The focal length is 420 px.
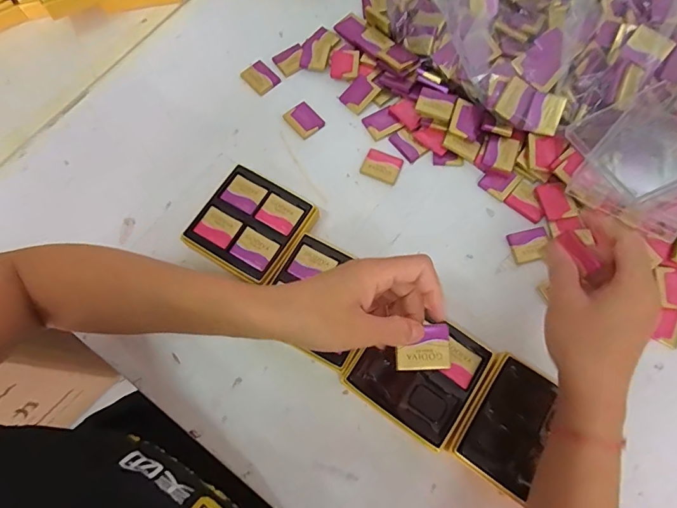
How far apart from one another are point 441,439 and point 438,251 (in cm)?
17.5

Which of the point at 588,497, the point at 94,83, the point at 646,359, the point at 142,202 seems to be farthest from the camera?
the point at 94,83

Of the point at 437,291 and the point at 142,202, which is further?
the point at 142,202

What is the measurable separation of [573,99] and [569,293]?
9.41 inches

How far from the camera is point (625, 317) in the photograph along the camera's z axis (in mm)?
269

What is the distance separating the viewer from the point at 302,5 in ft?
1.743

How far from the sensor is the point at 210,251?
0.403 metres

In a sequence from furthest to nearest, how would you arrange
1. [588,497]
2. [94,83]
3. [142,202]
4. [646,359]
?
[94,83] > [142,202] > [646,359] > [588,497]

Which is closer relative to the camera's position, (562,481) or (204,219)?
(562,481)

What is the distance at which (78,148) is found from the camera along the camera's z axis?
1.573ft

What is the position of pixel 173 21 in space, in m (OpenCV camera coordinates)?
(-0.211, -0.297, 0.536)

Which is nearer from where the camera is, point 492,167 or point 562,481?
point 562,481

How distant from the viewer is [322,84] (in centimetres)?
49.1

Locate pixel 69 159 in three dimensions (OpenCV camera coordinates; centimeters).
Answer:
(-30.3, -10.7, 47.4)

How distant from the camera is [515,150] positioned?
44.0 cm

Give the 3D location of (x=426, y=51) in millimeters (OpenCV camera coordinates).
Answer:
(101, -232, 482)

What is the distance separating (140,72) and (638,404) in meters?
0.635

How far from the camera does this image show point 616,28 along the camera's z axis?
43.0 centimetres

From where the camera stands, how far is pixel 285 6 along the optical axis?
0.534 meters

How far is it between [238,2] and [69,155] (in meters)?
0.285

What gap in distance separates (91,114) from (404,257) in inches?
16.80

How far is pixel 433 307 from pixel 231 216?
0.723ft

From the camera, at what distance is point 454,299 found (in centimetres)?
40.0
